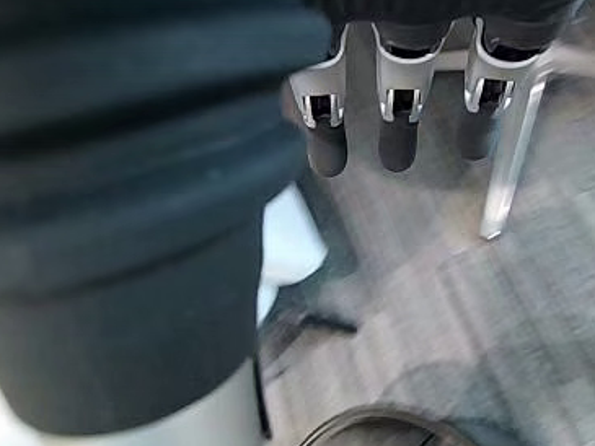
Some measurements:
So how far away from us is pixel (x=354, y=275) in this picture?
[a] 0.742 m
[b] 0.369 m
a
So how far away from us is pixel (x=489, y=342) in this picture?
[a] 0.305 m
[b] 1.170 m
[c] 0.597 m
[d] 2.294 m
c
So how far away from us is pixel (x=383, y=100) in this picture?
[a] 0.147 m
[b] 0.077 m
a
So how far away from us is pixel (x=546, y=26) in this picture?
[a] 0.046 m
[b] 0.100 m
b
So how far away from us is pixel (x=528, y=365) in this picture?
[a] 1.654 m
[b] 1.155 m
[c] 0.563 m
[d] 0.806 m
c
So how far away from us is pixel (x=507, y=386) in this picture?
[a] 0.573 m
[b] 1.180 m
a
